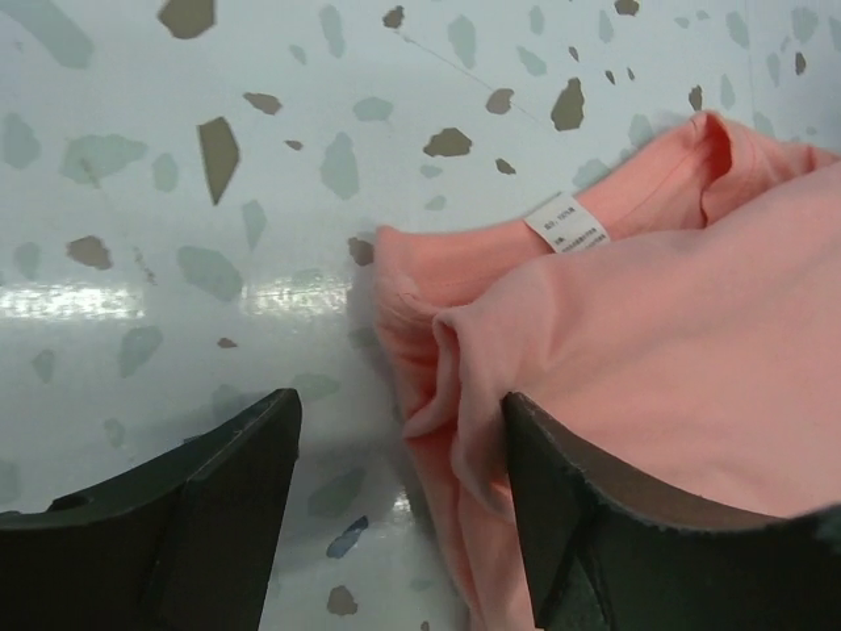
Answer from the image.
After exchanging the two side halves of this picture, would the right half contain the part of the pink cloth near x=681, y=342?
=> no
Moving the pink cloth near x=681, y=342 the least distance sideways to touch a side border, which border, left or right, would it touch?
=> right
